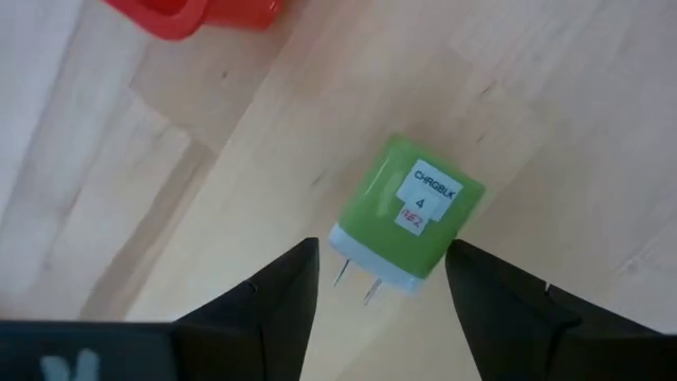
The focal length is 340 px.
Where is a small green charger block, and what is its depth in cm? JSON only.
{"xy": [405, 215], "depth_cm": 9.5}
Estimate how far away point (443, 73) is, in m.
0.117
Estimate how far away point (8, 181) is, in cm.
15.4
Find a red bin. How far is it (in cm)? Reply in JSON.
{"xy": [170, 17], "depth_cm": 7.4}
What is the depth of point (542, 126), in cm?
11.4
